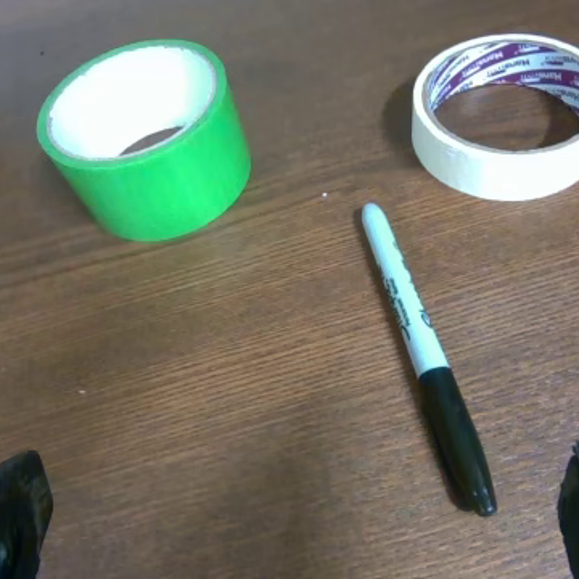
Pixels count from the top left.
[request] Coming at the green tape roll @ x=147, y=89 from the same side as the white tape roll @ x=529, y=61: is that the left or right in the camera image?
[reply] right
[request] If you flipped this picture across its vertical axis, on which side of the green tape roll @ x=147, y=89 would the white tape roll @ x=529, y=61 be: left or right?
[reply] left
